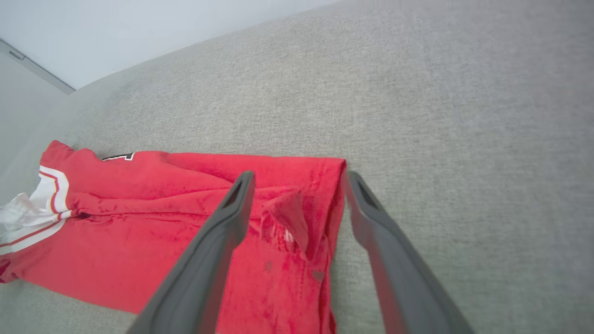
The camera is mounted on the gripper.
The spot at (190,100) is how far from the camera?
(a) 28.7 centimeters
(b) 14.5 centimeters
(a) 28.7 centimeters
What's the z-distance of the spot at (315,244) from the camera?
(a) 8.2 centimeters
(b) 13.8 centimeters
(b) 13.8 centimeters
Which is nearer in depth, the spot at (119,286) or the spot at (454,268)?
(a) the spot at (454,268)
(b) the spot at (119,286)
(a) the spot at (454,268)
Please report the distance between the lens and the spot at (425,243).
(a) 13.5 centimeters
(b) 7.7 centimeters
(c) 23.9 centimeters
(a) 13.5 centimeters
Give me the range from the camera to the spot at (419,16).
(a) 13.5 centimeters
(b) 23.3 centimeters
(b) 23.3 centimeters
